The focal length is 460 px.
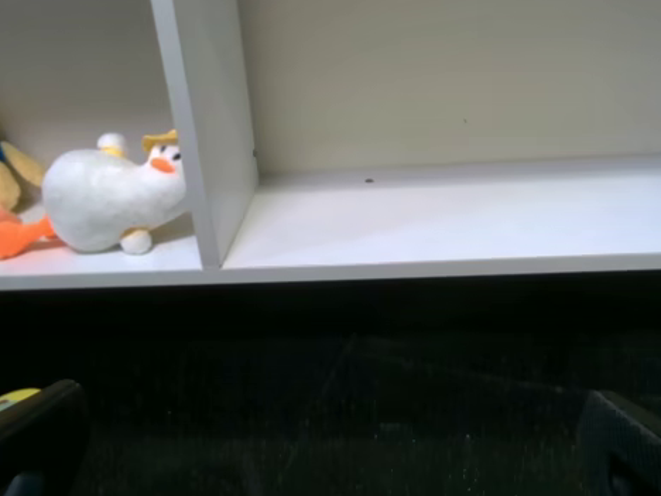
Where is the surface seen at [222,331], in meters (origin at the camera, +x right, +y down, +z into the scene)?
(-0.093, 0.072, 0.394)

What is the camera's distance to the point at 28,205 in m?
0.44

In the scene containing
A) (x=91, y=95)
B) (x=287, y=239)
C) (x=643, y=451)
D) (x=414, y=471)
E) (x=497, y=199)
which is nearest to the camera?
(x=643, y=451)

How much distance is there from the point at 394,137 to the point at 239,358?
0.27m

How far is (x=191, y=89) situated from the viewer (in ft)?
0.88

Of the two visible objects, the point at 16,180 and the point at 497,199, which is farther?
the point at 16,180

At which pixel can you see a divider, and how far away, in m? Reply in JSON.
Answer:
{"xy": [205, 127], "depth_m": 0.292}

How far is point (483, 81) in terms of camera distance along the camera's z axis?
1.490 ft

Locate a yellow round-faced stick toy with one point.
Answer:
[0, 407]

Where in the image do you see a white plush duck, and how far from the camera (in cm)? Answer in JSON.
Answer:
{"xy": [113, 198], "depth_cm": 32.3}

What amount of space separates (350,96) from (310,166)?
0.267 feet

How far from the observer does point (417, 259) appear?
31.6cm

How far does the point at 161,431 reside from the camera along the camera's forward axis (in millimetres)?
306

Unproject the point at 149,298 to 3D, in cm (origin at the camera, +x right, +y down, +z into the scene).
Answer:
(-17.6, 4.9, 43.9)

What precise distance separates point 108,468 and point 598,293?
406mm

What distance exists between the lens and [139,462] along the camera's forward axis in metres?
0.28

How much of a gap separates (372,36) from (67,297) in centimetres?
38.9

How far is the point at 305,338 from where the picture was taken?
380 millimetres

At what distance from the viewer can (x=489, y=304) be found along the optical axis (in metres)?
0.40

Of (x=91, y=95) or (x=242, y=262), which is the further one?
(x=91, y=95)
